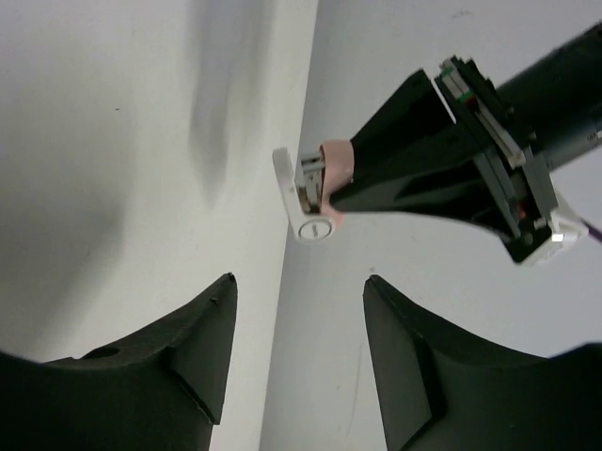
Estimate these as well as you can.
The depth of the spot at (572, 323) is 22.7 inches.
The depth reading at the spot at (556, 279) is 22.4 inches.
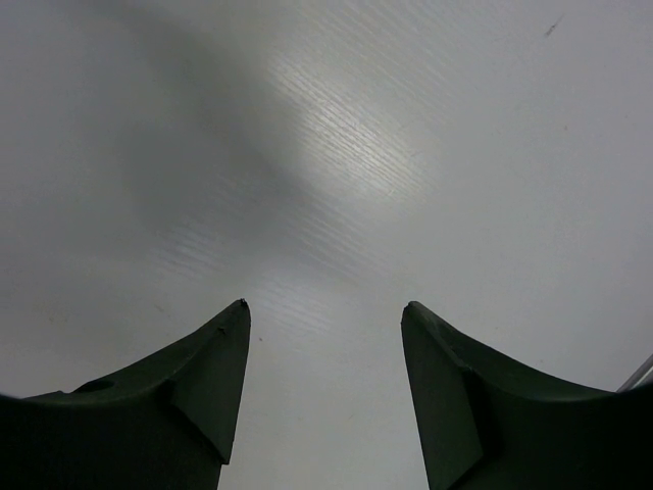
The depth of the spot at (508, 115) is 9.0 inches.
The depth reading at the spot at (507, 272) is 10.8 inches.
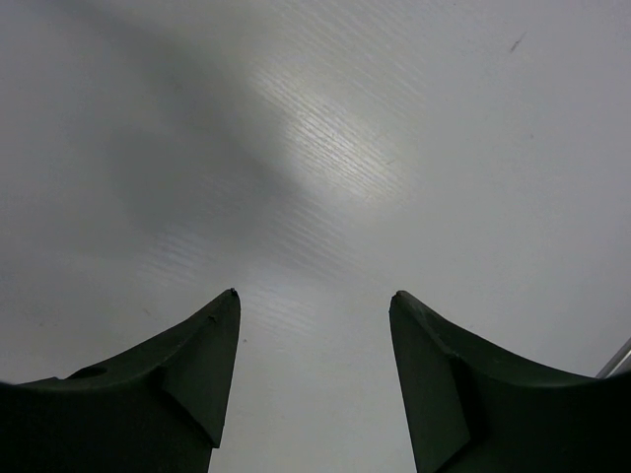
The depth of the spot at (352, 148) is 8.8 inches.
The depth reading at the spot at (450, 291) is 11.0 inches.
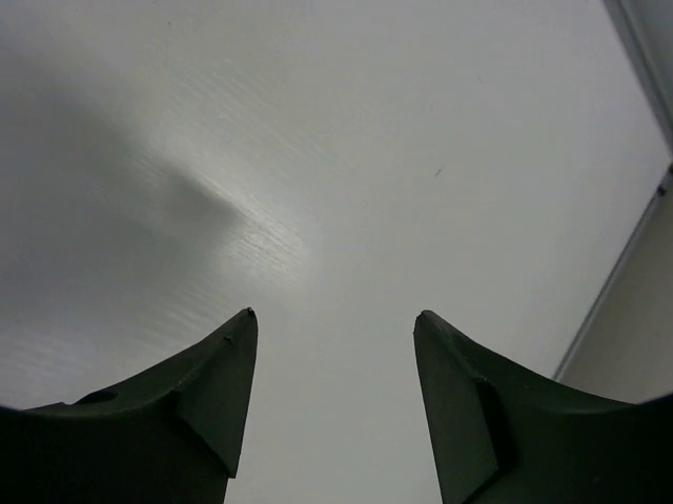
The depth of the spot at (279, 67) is 9.1 inches.
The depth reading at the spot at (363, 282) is 11.4 inches.
